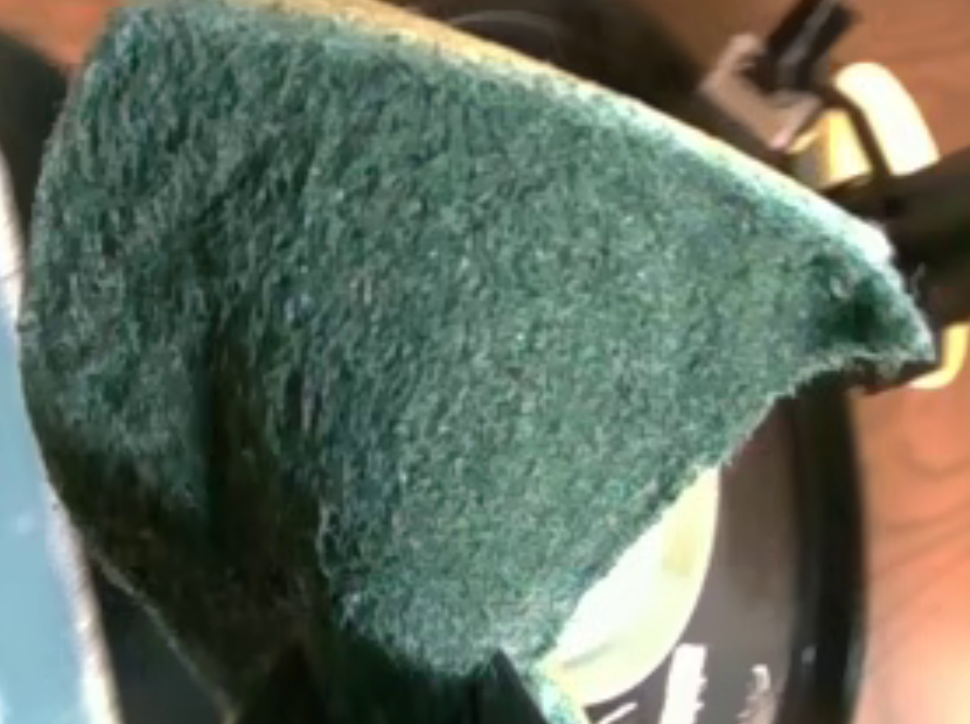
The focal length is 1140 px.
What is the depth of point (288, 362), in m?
0.088
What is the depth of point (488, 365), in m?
0.088
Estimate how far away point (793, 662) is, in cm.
49.7
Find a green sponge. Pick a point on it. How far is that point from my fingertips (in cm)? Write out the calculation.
Where the fingertips would meet: pixel (379, 704), depth ≈ 9.5 cm
Green sponge: pixel (432, 302), depth ≈ 8.6 cm
Ahead = object depth - fingertip depth = 8.6 - 9.5 = -0.9 cm
Right of the fingertips ≈ 0.4 cm
Down from the fingertips ≈ -3.4 cm
Total distance = √(ahead² + right² + down²) = √((-0.9)² + 0.4² + (-3.4)²) = 3.5 cm
